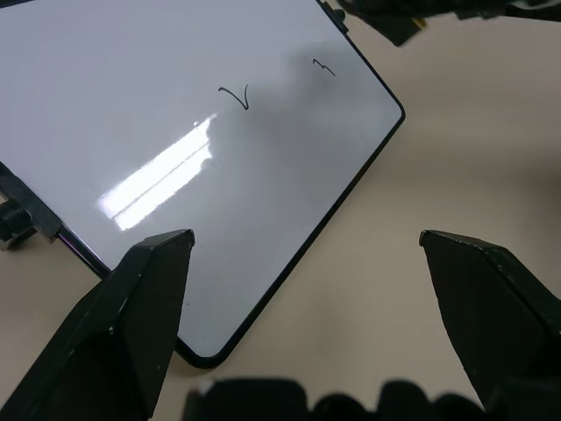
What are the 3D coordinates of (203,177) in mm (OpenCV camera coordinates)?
(-43, -20, 195)

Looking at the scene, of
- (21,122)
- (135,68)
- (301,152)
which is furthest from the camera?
(301,152)

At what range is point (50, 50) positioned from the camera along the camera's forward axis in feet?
0.57

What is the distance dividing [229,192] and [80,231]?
7.8 cm

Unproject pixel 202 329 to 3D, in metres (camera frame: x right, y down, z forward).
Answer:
(-0.038, 0.058, 0.171)

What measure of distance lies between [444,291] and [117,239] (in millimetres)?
141

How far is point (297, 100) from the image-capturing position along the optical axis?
0.25m

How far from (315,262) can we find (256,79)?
129mm

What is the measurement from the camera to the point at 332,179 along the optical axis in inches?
9.56

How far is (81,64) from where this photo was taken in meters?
0.18

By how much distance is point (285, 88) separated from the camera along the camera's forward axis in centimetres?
24.6

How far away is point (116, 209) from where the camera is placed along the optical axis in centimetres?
16.7

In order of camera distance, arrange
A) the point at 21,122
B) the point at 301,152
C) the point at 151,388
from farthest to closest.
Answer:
1. the point at 301,152
2. the point at 21,122
3. the point at 151,388

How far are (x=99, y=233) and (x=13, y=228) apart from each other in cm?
3.2

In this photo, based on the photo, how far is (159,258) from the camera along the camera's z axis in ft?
0.25

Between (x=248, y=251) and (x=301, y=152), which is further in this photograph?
(x=301, y=152)

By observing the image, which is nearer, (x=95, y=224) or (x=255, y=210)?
(x=95, y=224)

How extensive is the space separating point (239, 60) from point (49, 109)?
0.396 feet

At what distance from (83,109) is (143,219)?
6.4 cm

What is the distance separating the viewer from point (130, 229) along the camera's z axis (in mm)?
167

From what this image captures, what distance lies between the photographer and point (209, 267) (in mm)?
182

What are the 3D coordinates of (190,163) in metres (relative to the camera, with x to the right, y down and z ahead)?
(-0.050, -0.027, 0.194)
